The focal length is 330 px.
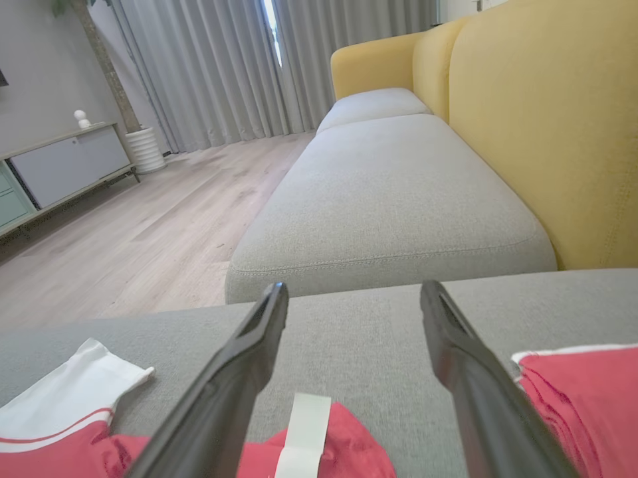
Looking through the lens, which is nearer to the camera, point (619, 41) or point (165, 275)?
point (619, 41)

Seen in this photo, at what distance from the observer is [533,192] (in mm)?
567

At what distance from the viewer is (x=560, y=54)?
474 mm

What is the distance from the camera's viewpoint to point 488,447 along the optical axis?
0.182 feet

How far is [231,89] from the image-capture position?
11.533 ft

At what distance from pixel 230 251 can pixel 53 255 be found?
110.0 centimetres

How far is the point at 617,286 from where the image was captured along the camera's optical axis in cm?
30.4

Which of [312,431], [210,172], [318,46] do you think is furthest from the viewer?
[318,46]

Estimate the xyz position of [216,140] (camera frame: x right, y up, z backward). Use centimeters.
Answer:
(-110.4, 107.1, -377.4)

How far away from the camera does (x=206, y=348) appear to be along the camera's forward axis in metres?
0.337

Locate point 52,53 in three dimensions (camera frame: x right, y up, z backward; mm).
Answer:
(-2020, 1407, -2672)

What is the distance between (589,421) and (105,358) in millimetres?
427

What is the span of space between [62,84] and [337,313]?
10.993 feet

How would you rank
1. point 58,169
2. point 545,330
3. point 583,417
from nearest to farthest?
point 583,417
point 545,330
point 58,169

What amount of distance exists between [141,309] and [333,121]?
116.8 centimetres

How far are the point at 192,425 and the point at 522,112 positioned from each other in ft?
2.442

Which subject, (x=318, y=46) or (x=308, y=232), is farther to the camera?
(x=318, y=46)

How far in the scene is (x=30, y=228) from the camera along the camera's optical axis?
2357 mm

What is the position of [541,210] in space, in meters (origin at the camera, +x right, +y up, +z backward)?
(0.384, 0.050, -0.533)

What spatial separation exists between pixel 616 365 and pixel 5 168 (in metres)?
2.625

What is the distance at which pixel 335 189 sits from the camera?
70.2 cm

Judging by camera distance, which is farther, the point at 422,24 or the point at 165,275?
the point at 422,24

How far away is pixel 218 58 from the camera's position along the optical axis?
339.6 cm
